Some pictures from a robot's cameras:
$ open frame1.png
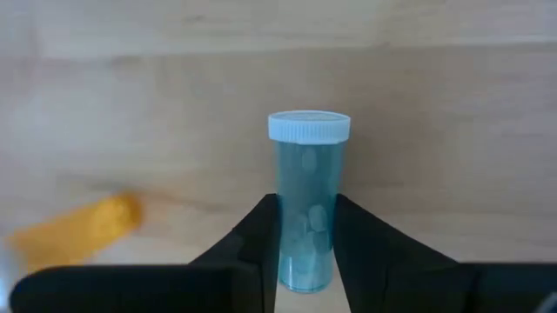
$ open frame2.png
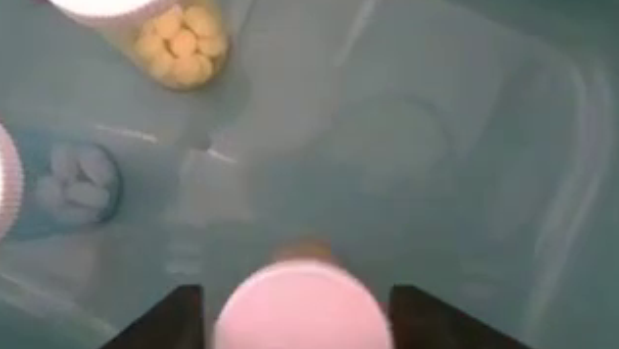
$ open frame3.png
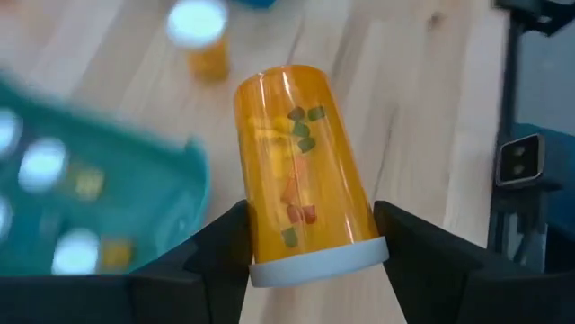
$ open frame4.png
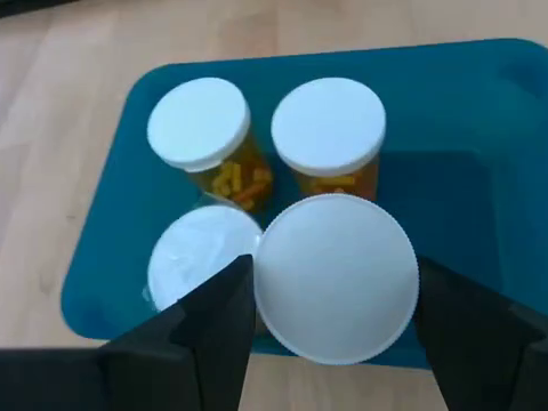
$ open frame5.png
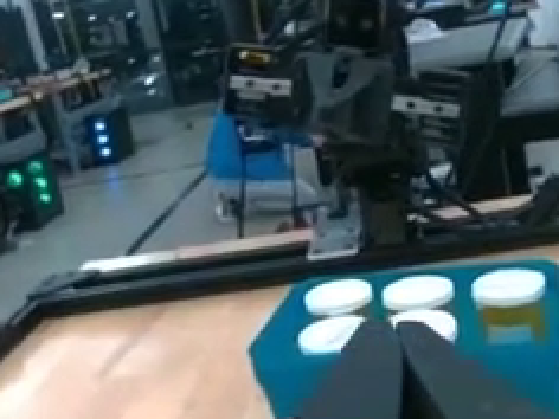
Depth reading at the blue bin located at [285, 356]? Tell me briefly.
Depth: 456 millimetres.
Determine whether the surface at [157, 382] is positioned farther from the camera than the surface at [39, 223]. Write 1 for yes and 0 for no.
0
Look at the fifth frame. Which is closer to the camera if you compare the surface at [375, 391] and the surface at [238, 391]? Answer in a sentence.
The surface at [375, 391] is closest.
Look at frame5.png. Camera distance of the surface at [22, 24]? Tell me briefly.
Maybe 5247 millimetres.
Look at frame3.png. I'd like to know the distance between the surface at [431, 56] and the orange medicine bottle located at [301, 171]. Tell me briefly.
Straight line: 305 millimetres.
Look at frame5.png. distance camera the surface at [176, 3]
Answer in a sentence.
The surface at [176, 3] sits about 5376 millimetres away.
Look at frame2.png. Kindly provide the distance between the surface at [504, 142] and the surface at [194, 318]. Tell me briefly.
Looks like 94 millimetres.
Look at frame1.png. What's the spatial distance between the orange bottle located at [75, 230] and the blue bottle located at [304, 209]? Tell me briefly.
Looks like 99 millimetres.
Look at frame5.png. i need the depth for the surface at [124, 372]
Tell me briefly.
About 627 millimetres from the camera.
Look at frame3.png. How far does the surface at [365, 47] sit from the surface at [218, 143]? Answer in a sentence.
I'd say 189 millimetres.
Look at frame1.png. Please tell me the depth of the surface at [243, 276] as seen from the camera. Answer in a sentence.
I'd estimate 45 millimetres.
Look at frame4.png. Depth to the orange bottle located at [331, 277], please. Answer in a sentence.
It's about 93 millimetres away.
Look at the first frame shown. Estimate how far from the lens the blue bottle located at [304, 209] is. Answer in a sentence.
Its depth is about 94 millimetres.
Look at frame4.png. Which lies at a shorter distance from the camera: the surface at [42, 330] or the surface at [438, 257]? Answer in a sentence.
The surface at [438, 257] is in front.
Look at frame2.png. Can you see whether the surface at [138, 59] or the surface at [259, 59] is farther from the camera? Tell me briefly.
The surface at [259, 59].
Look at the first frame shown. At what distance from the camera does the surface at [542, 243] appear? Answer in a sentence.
I'd estimate 91 millimetres.
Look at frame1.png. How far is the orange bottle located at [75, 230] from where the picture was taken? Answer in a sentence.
It's 118 millimetres away.
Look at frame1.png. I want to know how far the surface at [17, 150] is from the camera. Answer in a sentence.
That's 182 millimetres.
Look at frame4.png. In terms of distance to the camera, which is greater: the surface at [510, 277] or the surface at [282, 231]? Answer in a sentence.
The farther one is the surface at [510, 277].
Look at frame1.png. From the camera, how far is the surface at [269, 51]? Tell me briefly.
Roughly 110 millimetres from the viewpoint.
